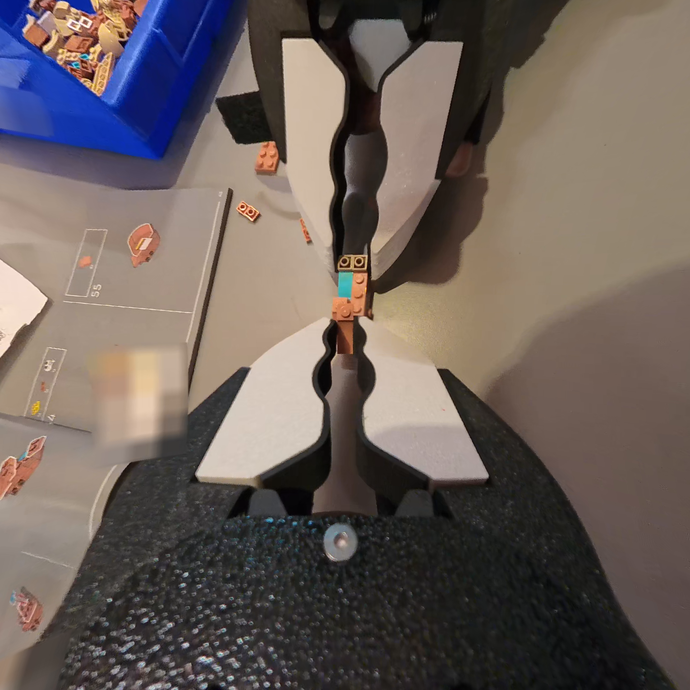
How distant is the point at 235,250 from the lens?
0.199 meters

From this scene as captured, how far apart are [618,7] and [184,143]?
0.977ft

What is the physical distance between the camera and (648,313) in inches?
5.55

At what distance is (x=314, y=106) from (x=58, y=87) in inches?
6.71

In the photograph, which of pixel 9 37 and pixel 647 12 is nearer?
pixel 9 37

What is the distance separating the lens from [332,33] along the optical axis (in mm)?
110

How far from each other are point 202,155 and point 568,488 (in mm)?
313

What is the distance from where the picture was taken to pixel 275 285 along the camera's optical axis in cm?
18.8

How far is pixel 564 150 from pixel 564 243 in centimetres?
5.8

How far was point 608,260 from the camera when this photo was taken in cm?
14.9

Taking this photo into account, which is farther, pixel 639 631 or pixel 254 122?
pixel 254 122

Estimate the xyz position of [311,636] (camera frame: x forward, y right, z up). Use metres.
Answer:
(0.040, -0.005, -0.040)

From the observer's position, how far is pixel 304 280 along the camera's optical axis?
0.184 meters

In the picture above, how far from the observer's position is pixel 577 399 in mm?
140

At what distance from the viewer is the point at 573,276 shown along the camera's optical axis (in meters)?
0.151

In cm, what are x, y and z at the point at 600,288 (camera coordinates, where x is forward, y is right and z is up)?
(14.7, 13.0, 2.9)
